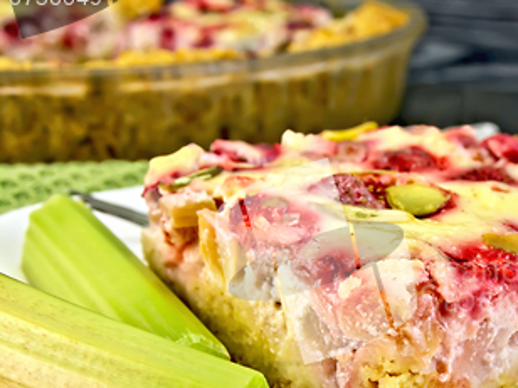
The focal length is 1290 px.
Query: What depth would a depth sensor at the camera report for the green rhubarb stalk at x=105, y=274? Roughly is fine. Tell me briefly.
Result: That's 10 inches.
